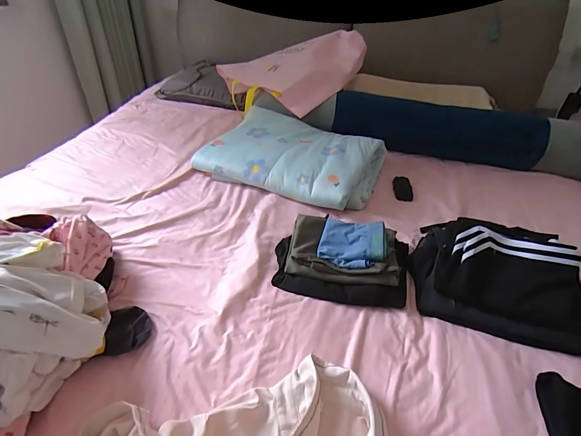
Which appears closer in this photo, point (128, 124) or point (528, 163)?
point (528, 163)

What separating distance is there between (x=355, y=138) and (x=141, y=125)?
32.43 inches

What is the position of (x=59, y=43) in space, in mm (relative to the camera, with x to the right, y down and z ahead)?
(-1031, -779, 1554)

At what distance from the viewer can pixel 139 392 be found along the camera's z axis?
557 mm

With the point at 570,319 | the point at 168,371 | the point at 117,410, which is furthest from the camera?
the point at 570,319

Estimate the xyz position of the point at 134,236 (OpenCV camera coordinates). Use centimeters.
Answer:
(-37.0, 4.5, 82.6)

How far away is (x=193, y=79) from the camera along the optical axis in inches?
60.32

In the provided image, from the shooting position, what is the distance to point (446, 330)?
2.213ft

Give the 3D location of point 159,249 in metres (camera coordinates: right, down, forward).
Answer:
(-0.301, 0.073, 0.800)

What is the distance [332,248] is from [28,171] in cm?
94.1

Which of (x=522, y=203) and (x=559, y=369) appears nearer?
(x=559, y=369)

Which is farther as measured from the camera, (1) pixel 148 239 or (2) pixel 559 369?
(1) pixel 148 239

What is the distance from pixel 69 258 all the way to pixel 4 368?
0.216 meters

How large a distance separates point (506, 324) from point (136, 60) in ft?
6.702

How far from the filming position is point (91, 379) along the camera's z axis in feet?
1.857

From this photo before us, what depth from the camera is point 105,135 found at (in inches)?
49.67

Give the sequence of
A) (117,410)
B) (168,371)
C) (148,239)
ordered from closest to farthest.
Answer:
(117,410)
(168,371)
(148,239)

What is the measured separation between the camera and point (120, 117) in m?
1.392

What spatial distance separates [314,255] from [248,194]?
1.109 ft

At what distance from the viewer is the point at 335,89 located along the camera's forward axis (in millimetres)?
1244

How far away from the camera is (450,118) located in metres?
1.163

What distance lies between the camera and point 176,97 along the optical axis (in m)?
1.528

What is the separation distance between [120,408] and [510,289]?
2.310 ft
